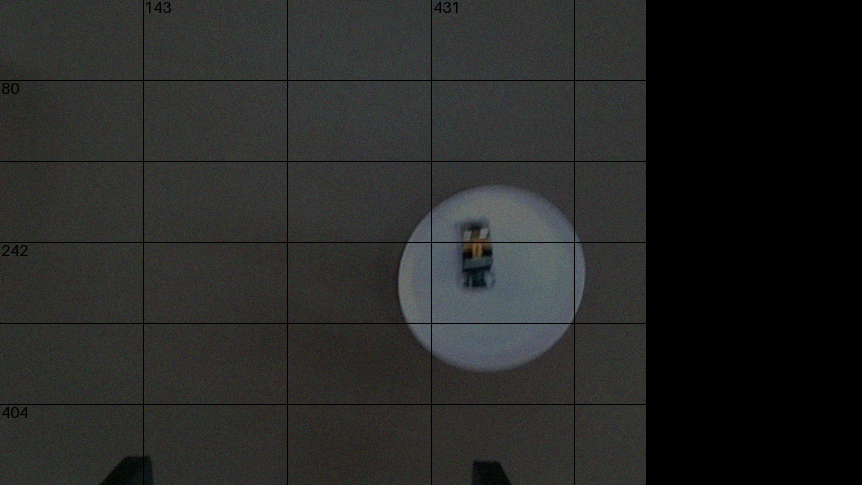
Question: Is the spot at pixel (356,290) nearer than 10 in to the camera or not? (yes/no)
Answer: no

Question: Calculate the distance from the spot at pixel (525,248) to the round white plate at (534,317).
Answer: 2.9 in

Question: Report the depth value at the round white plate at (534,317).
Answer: 21.6 in

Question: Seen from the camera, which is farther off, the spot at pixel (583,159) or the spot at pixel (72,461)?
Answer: the spot at pixel (72,461)

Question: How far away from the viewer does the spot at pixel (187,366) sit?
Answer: 23.5 in

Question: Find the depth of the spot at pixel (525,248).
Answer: 21.3 in

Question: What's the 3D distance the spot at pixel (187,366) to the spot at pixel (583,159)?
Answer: 18.3 in

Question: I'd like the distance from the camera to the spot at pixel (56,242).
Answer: 23.1 in

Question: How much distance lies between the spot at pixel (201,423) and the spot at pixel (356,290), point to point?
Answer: 9.1 in

